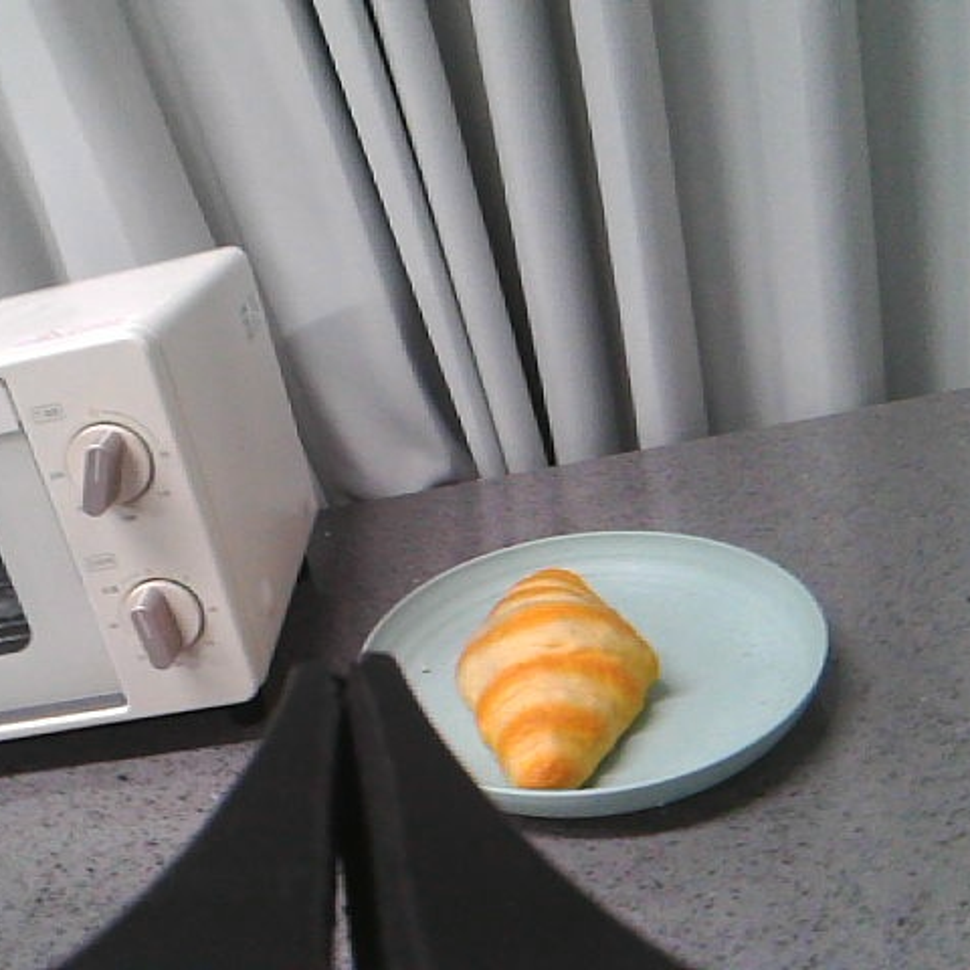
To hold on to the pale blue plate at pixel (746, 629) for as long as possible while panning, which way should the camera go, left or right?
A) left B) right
B) right
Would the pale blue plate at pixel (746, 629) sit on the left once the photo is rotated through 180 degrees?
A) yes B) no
A) yes
